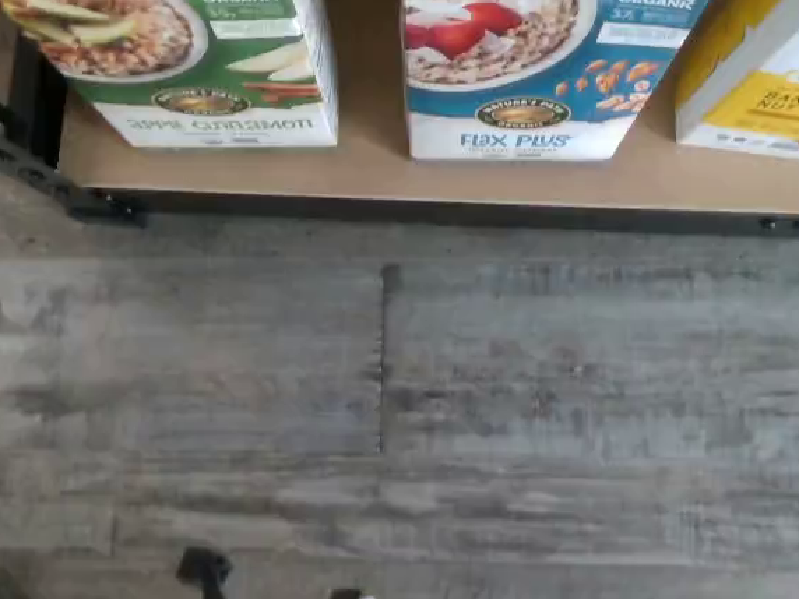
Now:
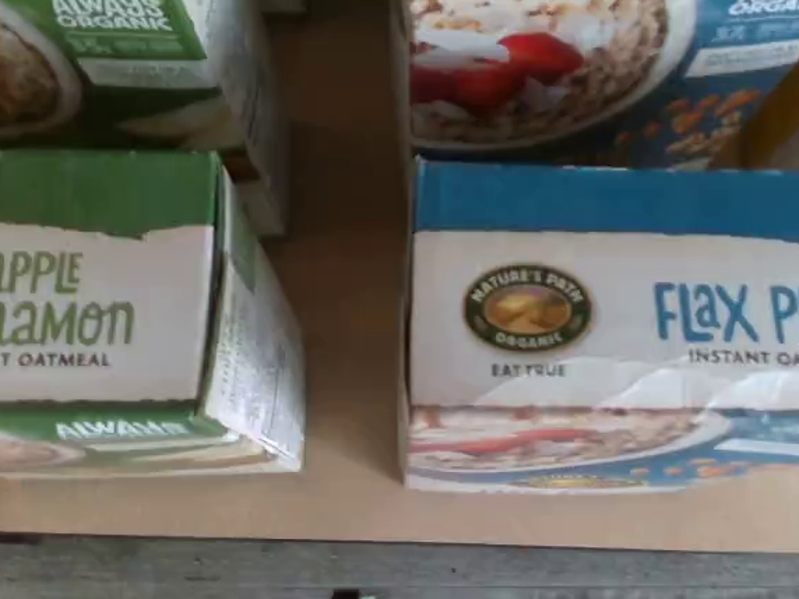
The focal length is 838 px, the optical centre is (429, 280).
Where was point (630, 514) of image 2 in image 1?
[574, 180]
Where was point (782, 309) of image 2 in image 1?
out of view
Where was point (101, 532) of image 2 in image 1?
[196, 190]
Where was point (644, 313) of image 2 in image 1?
out of view
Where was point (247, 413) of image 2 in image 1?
[304, 22]
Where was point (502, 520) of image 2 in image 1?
[481, 184]
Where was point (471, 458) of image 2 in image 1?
[446, 64]
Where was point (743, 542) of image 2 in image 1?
[656, 199]
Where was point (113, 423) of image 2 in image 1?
out of view
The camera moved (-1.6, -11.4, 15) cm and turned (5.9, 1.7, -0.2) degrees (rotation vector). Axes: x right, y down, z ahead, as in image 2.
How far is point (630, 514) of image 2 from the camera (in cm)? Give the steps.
In image 1: (574, 180)
Lens distortion: small
Without the rotation = (574, 180) rotated by (-5.9, -1.7, 0.2) degrees = (548, 267)
Shift in y = 267 - 514 = -247 px
Pixels from centre = 267 - 280 = -13 px
Depth = (focal length * move down - pixels from centre * move ahead) / shift = (838 * (-11.4) - (-13) * 15) / (-247) = (-9553.2 - (-195)) / (-247) = -9358.2 / (-247) = 37.9 cm
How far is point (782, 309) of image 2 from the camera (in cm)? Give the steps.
In image 1: out of view, so can't triangulate
Depth by eye ≈ 19.3 cm
